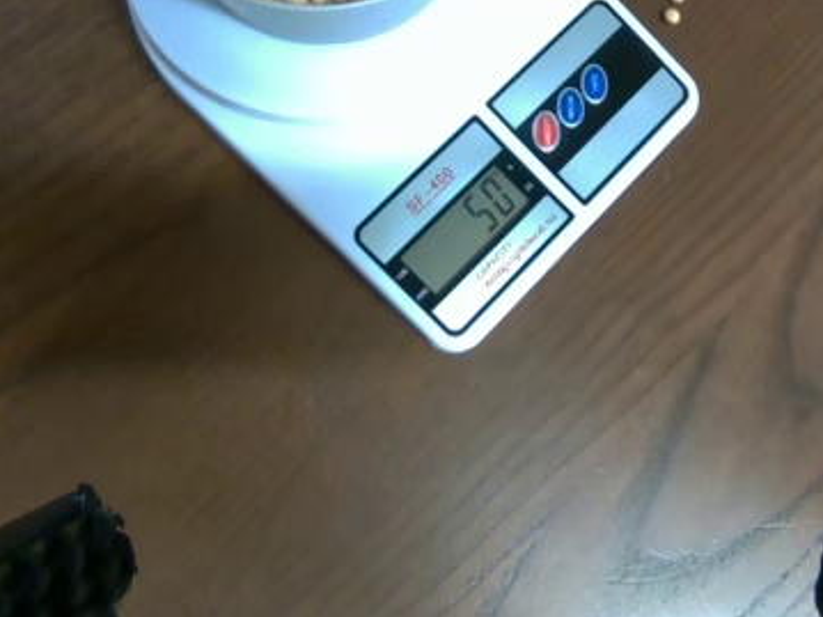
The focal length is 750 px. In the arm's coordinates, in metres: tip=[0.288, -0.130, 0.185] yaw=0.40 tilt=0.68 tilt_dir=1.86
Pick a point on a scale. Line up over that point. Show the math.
Scale: at (452, 136)
Where the gripper would land: (432, 480)
Gap right in the image ≈ 0.004 m
Gap up in the image ≈ 0.128 m
Image right, in the arm's axes = (cos(yaw), sin(yaw)) = (cos(0.40), sin(0.40)) = (0.921, 0.389)
Image up, in the arm's axes = (-sin(yaw), cos(yaw)) = (-0.389, 0.921)
Move = gap right × image right + gap up × image up = 0.004 × (0.921, 0.389) + 0.128 × (-0.389, 0.921) = (-0.046, 0.119) m
Target = tip + move = (0.288, -0.130) + (-0.046, 0.119) = (0.242, -0.011) m
Length of the move = √((-0.046)² + 0.119²) = 0.128 m
Already lined up (within 0.02 m)? 0.128 ≥ 0.02, so no
